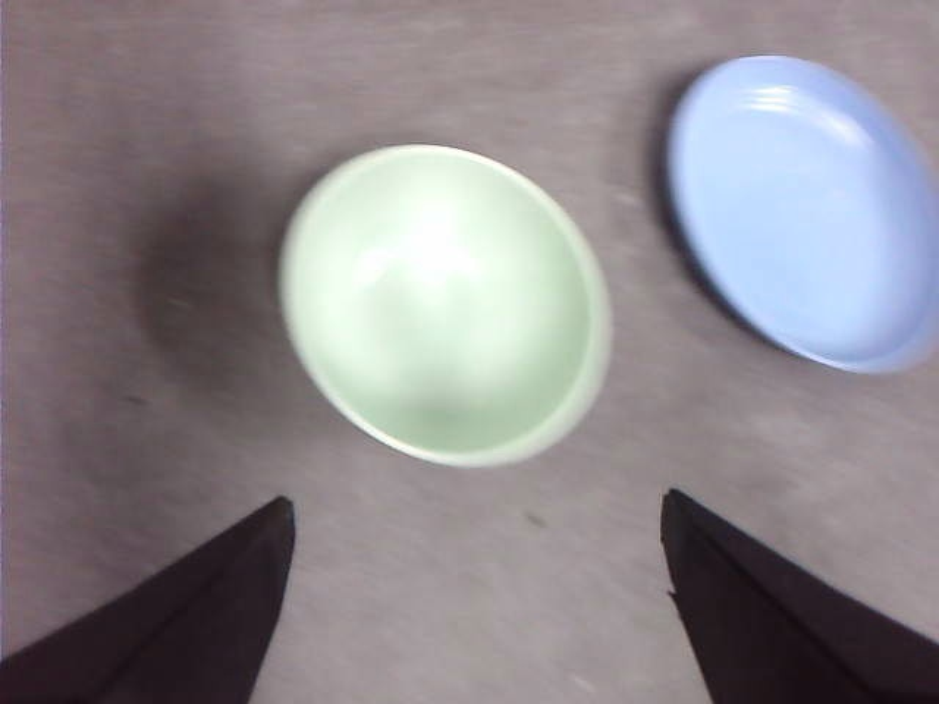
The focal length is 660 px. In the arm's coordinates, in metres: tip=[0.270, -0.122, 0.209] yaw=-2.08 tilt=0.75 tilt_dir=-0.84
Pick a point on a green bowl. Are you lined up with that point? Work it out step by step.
Green bowl: at (445, 305)
Where the gripper would land if it went straight down: (363, 558)
Error right in the image ≈ 0.032 m
Error up in the image ≈ 0.119 m
Image right, in the arm's axes = (cos(yaw), sin(yaw)) = (cos(-2.08), sin(-2.08)) = (-0.487, -0.873)
Image up, in the arm's axes = (-sin(yaw), cos(yaw)) = (0.873, -0.487)
Move = error right × image right + error up × image up = 0.032 × (-0.487, -0.873) + 0.119 × (0.873, -0.487) = (0.088, -0.086) m
New position = tip + move = (0.270, -0.122) + (0.088, -0.086) = (0.358, -0.208) m
Length of the move = √(0.088² + (-0.086)²) = 0.123 m
Lined up (within 0.02 m)? 0.123 ≥ 0.02, so no
